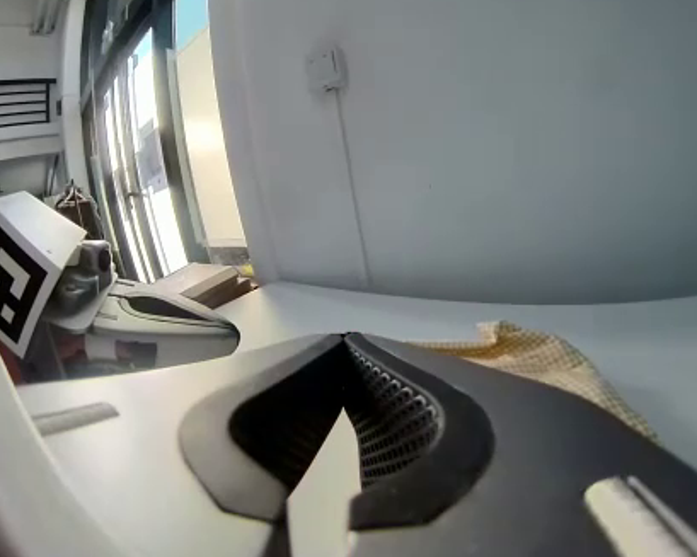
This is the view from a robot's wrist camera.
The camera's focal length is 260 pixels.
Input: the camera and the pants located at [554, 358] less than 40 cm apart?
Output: yes
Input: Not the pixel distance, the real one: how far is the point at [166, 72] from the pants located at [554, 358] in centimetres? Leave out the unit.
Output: 207.2
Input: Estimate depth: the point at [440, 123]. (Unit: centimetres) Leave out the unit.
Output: 40.4
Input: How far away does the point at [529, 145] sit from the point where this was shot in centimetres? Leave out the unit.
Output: 35.1
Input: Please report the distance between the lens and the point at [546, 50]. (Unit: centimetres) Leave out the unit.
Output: 25.7
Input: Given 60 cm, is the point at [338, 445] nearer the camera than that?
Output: yes
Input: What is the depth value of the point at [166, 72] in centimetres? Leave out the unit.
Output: 105.4
